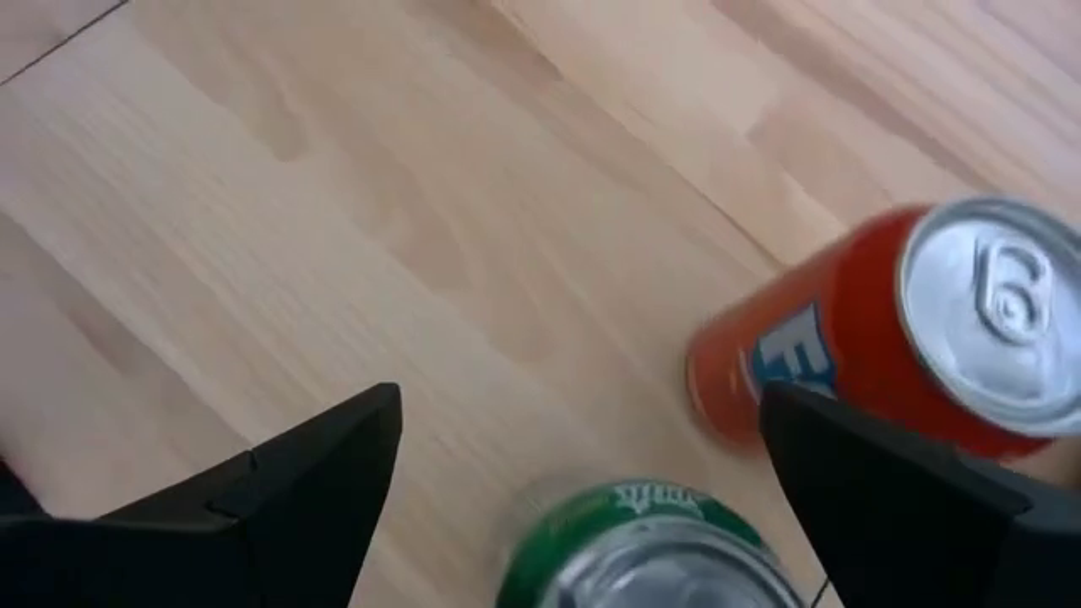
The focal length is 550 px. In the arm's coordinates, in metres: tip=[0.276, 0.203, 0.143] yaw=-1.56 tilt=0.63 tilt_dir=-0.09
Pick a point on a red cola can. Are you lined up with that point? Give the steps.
Red cola can: pixel (921, 321)
Where the gripper would land if lowered vertically: (541, 428)
Offset right in the image: about 0.069 m
Offset up in the image: about 0.017 m
Image right, in the arm's axes = (cos(yaw), sin(yaw)) = (cos(-1.56), sin(-1.56)) = (0.011, -1.000)
Image up, in the arm's axes = (-sin(yaw), cos(yaw)) = (1.000, 0.011)
Move = offset right * image right + offset up * image up = 0.069 * (0.011, -1.000) + 0.017 * (1.000, 0.011) = (0.018, -0.069) m
Target = tip + move = (0.276, 0.203) + (0.018, -0.069) = (0.294, 0.134) m
Length of the move = sqrt(0.018^2 + (-0.069)^2) = 0.071 m
Lined up (within 0.02 m)? 0.071 >= 0.02, so no
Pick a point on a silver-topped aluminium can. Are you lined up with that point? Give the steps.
Silver-topped aluminium can: pixel (988, 269)
Where the gripper would land if lowered vertically: (541, 428)
Offset right in the image: about 0.085 m
Offset up in the image: about 0.028 m
Image right, in the arm's axes = (cos(yaw), sin(yaw)) = (cos(-1.56), sin(-1.56)) = (0.011, -1.000)
Image up, in the arm's axes = (-sin(yaw), cos(yaw)) = (1.000, 0.011)
Move = offset right * image right + offset up * image up = 0.085 * (0.011, -1.000) + 0.028 * (1.000, 0.011) = (0.029, -0.085) m
Target = tip + move = (0.276, 0.203) + (0.029, -0.085) = (0.305, 0.118) m
Length of the move = sqrt(0.029^2 + (-0.085)^2) = 0.090 m
Lined up (within 0.02 m)? 0.090 >= 0.02, so no
